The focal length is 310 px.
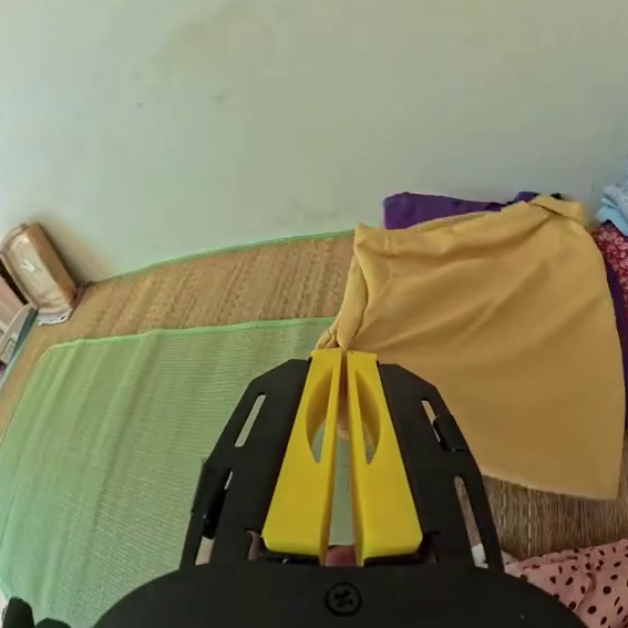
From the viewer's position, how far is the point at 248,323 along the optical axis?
0.505 metres

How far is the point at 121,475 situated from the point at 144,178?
55.1 cm

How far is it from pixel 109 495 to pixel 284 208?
0.577 m

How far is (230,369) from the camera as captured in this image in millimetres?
455

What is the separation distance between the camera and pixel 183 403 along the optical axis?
442mm

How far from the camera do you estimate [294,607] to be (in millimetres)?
37

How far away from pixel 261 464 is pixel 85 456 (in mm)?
581

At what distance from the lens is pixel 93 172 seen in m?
0.561

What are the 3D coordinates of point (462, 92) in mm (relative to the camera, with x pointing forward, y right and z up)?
(354, 199, 324)

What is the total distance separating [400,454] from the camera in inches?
2.79

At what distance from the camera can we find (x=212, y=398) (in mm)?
431

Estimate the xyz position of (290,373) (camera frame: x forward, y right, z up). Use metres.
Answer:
(0.101, -0.008, -0.020)

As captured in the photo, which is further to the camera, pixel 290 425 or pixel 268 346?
pixel 268 346

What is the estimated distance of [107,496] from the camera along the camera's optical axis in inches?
14.56

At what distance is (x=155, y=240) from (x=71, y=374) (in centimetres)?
37.4

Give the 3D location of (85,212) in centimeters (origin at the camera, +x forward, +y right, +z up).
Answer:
(65.2, -57.1, 27.1)

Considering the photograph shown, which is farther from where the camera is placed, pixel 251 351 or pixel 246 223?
pixel 246 223

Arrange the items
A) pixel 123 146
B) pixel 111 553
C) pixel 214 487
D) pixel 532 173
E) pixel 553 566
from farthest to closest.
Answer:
pixel 123 146, pixel 532 173, pixel 111 553, pixel 553 566, pixel 214 487

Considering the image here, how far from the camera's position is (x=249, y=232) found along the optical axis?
25.01 inches

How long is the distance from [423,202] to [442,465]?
16.62 inches

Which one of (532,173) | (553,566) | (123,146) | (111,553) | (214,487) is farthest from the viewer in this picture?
(123,146)

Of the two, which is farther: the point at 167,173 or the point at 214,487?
the point at 167,173

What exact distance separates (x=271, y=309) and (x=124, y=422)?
320mm
